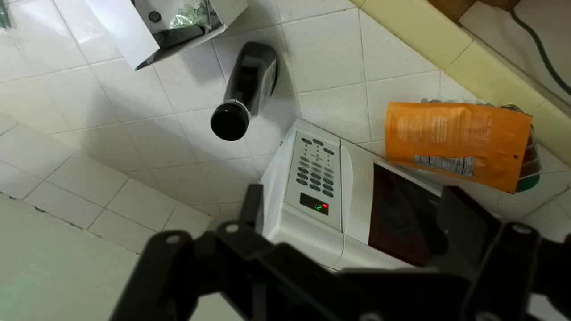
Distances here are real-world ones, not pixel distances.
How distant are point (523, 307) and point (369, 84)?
46.6 centimetres

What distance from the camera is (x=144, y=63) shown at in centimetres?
39.0

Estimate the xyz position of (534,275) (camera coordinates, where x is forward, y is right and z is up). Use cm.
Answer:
(8.7, 6.6, -3.0)

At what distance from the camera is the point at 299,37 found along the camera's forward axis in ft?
1.563

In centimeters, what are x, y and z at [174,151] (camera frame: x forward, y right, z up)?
(62.6, -21.7, 2.0)

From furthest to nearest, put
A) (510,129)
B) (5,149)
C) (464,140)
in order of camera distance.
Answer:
1. (5,149)
2. (464,140)
3. (510,129)

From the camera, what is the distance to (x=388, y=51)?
47.4 centimetres

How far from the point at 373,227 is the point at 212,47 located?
0.350 meters

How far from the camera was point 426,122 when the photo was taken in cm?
46.5

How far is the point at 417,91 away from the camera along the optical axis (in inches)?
19.82

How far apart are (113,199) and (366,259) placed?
0.501m

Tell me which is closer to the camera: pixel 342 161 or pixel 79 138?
pixel 342 161

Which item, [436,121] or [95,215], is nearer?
[436,121]

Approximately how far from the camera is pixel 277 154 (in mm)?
560

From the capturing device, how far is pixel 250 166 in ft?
2.057

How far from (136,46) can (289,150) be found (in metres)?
0.227

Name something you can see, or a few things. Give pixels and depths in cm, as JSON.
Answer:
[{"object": "box", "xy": [127, 40], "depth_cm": 36.9}, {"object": "bottle", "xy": [252, 78], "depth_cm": 41.0}]

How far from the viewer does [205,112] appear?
0.567m
